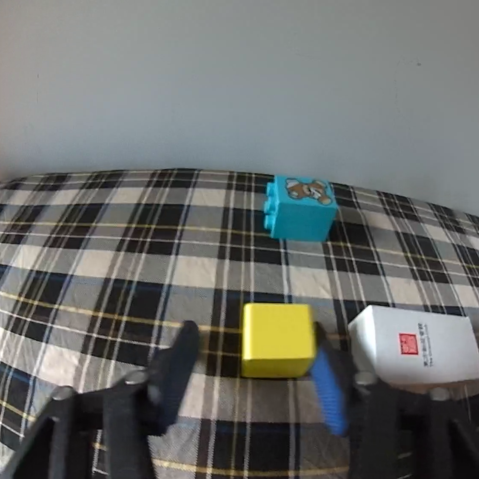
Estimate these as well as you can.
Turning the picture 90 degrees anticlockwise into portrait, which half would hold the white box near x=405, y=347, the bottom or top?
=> top
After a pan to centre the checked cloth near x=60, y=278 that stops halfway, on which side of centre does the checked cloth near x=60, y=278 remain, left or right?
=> left
